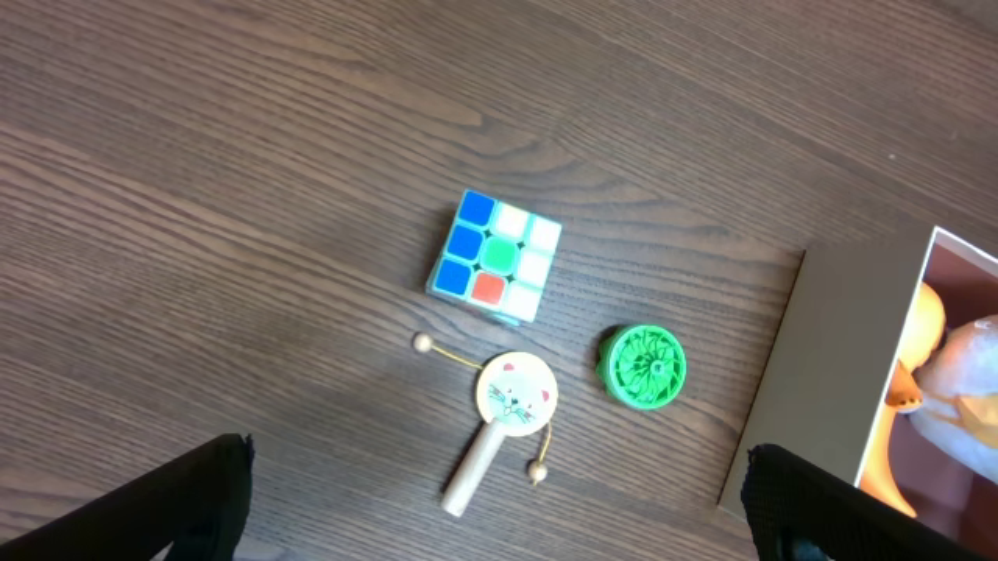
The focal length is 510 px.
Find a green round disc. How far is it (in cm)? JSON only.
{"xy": [643, 366], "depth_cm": 30.9}
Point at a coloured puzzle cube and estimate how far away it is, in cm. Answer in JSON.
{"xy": [495, 253], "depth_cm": 26.3}
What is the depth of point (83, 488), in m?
0.268
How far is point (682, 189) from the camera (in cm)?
35.0
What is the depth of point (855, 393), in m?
0.280
